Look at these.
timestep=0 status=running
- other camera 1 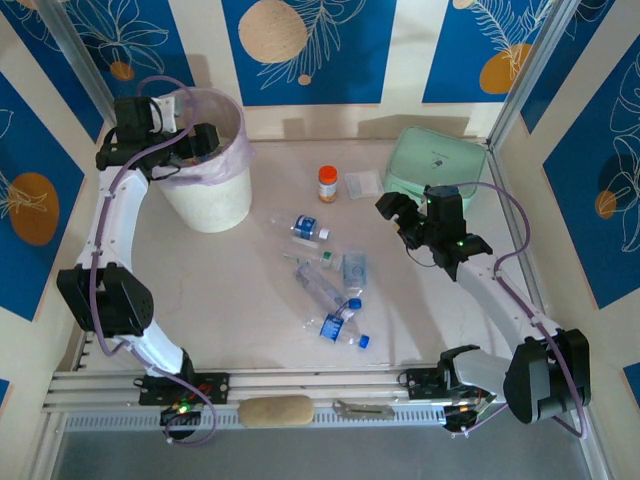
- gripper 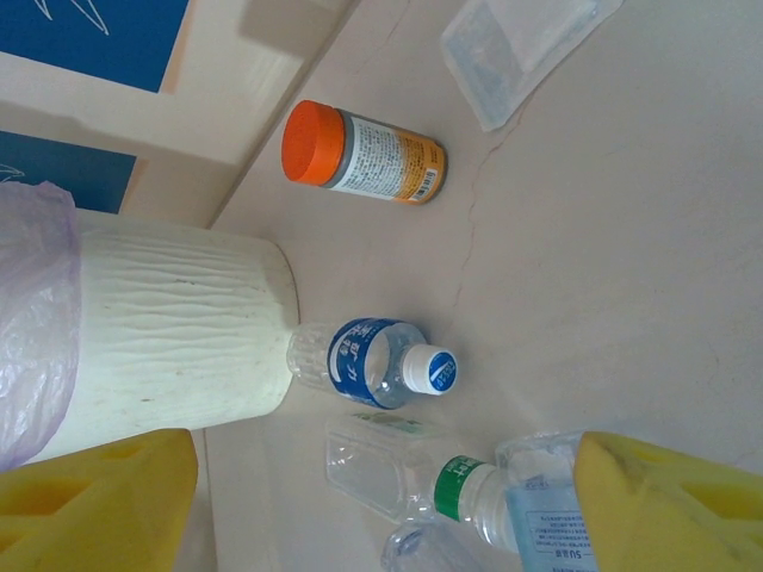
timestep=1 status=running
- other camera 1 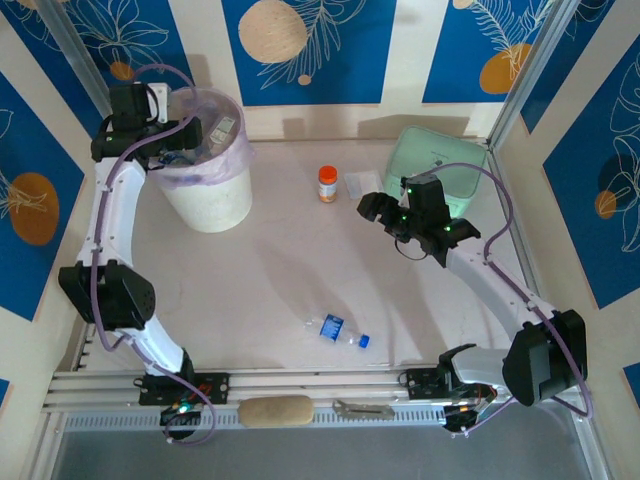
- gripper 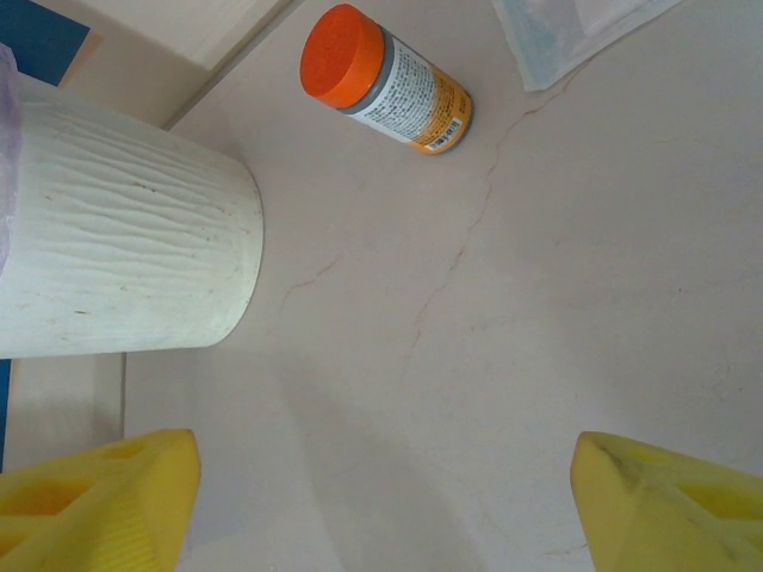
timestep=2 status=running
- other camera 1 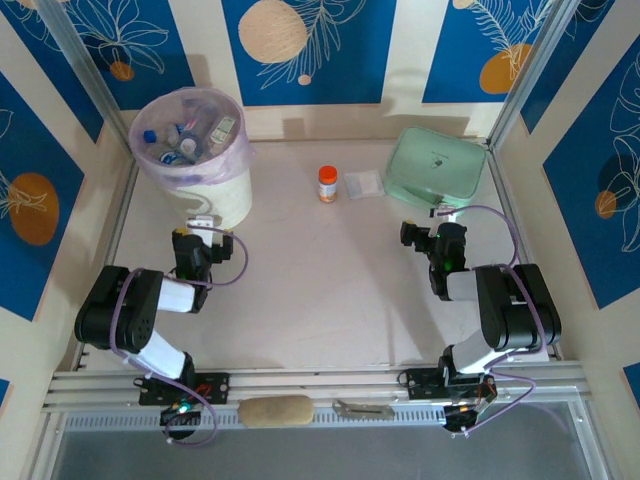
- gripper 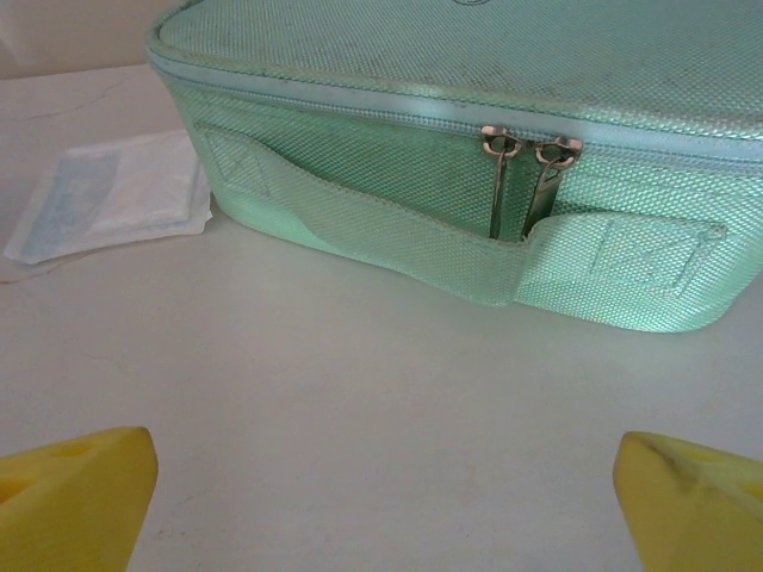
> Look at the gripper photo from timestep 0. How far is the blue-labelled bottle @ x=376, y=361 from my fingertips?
221 millimetres.
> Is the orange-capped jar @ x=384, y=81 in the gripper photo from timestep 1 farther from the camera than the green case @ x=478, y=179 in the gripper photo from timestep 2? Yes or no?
Yes.
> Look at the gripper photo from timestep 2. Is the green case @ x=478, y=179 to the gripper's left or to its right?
Right.
